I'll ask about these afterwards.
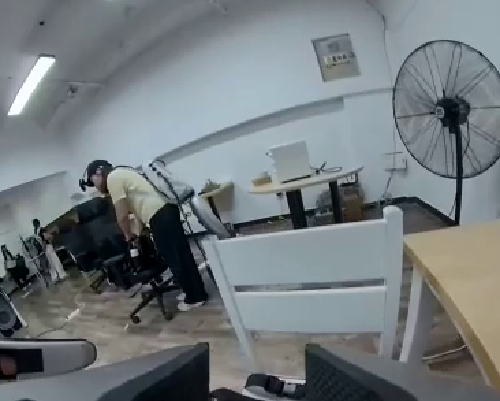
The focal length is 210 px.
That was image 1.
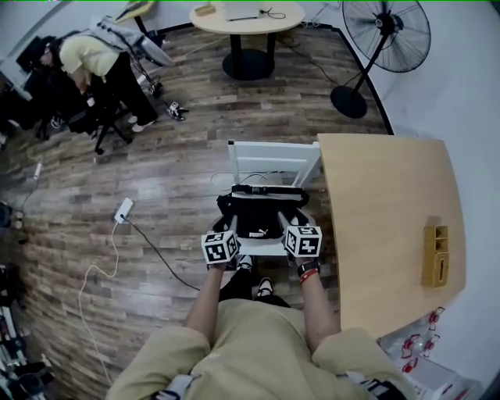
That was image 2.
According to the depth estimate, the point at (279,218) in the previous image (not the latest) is eleven feet from the camera.
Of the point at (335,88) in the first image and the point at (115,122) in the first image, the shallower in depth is the point at (335,88) in the first image.
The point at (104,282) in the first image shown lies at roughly ten feet from the camera.
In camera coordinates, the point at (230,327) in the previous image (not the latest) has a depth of four feet.
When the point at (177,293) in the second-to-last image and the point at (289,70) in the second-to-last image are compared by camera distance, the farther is the point at (289,70) in the second-to-last image.
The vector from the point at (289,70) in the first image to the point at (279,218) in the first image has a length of seven feet.
